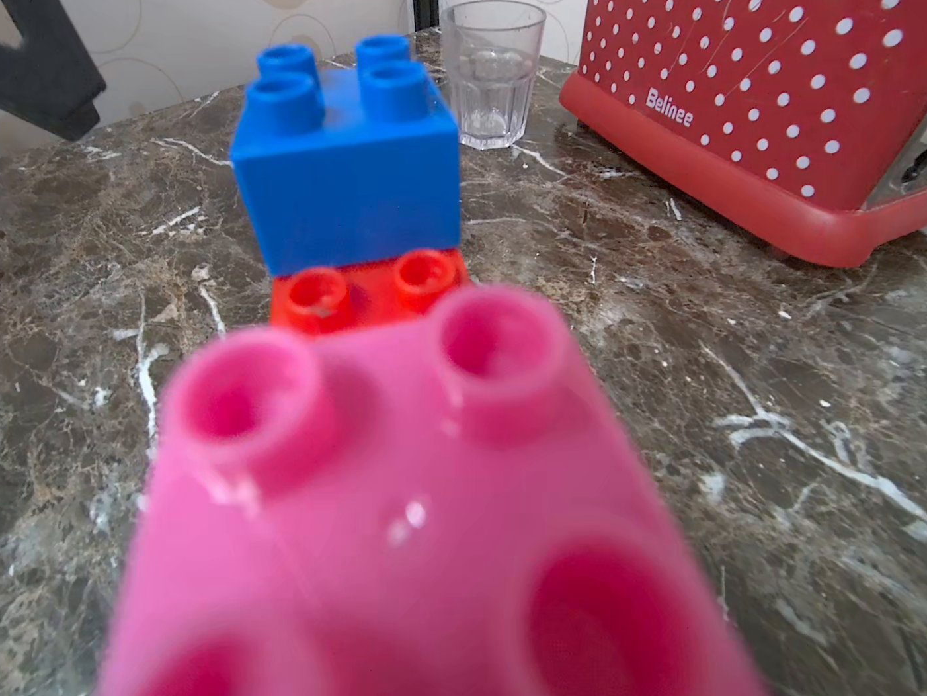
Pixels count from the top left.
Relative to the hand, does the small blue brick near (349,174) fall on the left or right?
left
